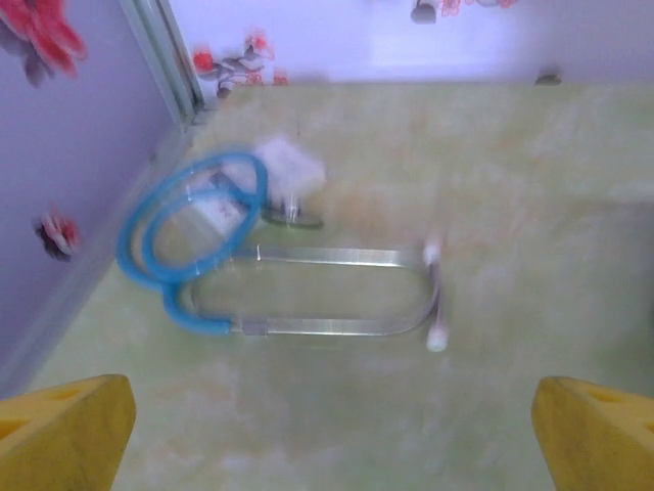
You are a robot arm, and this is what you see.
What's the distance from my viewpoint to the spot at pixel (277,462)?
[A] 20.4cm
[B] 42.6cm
[A] 20.4cm
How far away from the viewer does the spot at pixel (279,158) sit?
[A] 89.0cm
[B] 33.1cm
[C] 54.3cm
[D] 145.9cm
[B] 33.1cm
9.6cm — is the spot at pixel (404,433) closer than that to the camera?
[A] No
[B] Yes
[A] No
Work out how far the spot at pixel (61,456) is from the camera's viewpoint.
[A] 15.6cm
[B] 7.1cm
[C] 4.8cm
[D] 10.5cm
[B] 7.1cm
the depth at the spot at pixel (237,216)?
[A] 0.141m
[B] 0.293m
[B] 0.293m
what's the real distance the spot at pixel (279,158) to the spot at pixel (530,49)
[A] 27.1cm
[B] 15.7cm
[A] 27.1cm
